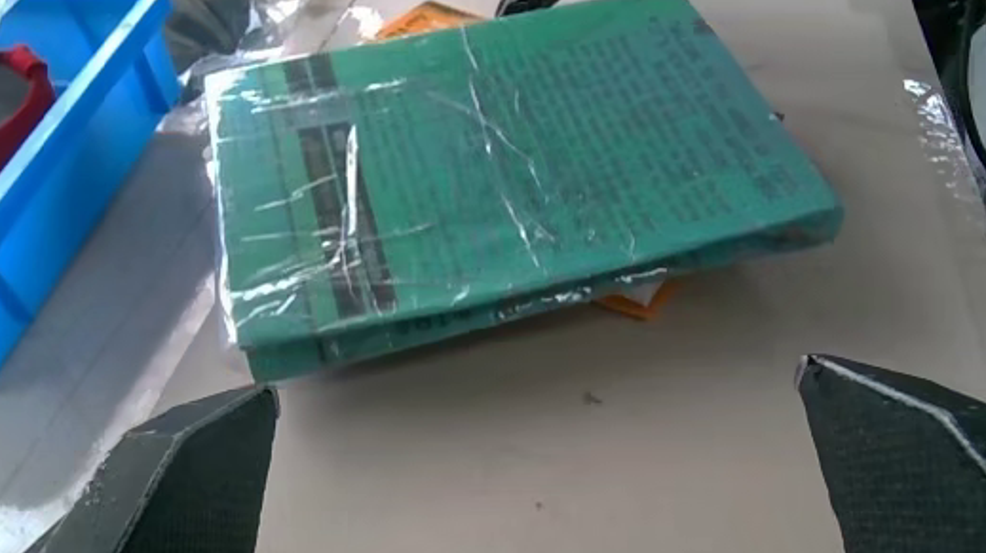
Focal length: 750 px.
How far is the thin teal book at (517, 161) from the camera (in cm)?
31.2
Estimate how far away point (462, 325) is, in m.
0.28
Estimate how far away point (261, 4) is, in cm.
49.2
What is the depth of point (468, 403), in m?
0.28
